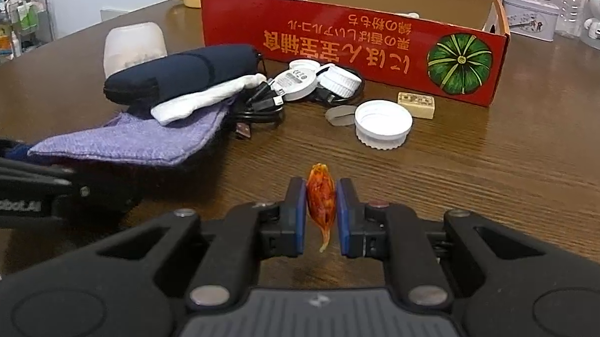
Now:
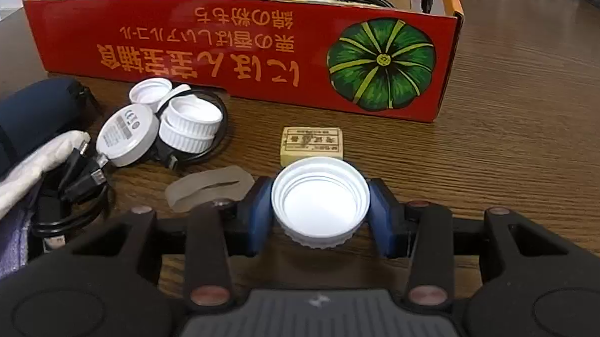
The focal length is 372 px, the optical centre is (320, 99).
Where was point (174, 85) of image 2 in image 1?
[322, 64]
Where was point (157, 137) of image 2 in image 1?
[318, 86]
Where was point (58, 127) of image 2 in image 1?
[241, 72]
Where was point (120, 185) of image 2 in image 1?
[288, 110]
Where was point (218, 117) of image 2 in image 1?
[359, 80]
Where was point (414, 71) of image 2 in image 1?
[479, 69]
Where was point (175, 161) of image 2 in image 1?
[332, 98]
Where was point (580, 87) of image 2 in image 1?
[597, 106]
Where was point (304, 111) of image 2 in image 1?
[407, 91]
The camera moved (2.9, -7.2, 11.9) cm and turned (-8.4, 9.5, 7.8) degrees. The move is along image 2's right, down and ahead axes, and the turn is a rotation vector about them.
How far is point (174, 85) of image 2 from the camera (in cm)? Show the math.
Match in image 1: (322, 64)
Lens distortion: too large to triangulate
Depth ≈ 23.9 cm
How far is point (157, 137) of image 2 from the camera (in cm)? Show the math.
Match in image 1: (318, 86)
Lens distortion: too large to triangulate
Depth ≈ 18.3 cm
